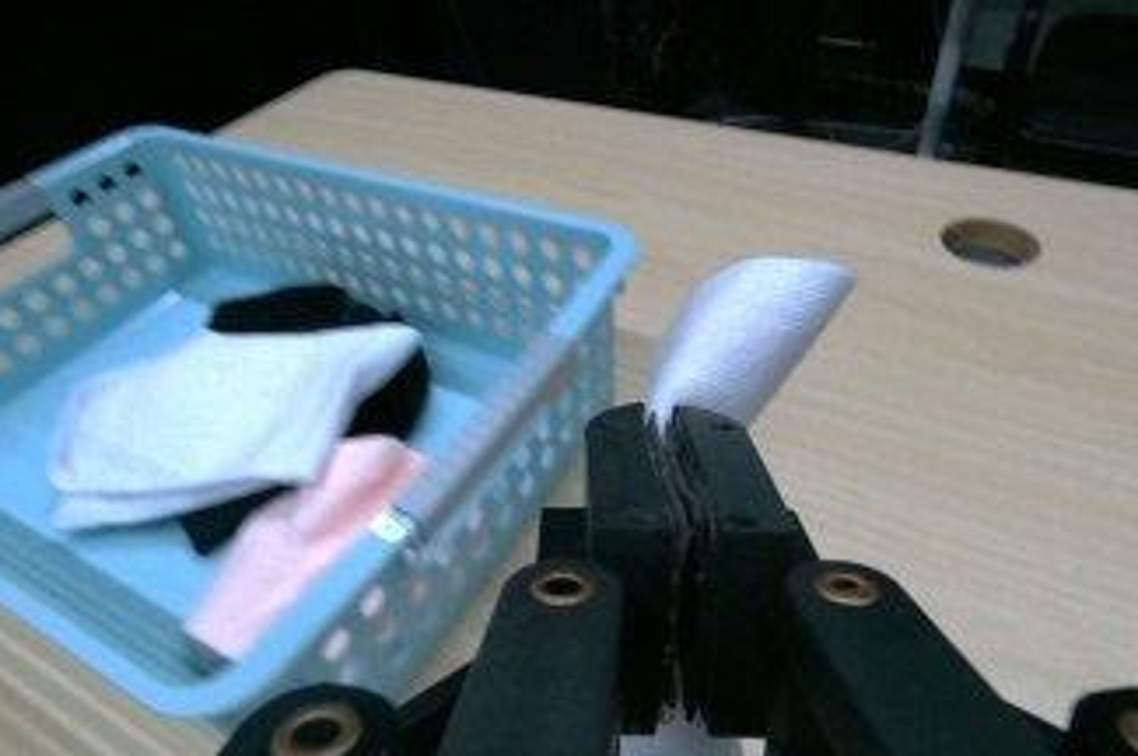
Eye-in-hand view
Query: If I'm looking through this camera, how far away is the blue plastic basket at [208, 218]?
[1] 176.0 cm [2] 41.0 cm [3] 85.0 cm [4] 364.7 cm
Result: 2
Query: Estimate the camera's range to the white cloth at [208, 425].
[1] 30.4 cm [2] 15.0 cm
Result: 1
